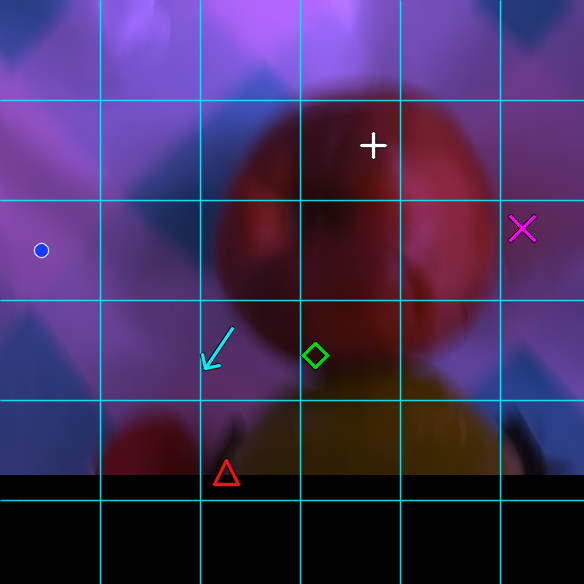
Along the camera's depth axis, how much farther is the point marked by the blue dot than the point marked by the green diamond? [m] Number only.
0.047
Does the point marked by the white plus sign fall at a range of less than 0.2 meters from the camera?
Yes
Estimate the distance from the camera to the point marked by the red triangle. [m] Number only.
0.081
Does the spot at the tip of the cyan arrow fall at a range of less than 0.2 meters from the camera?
Yes
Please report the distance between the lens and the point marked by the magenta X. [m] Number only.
0.112
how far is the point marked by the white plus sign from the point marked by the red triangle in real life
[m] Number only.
0.063
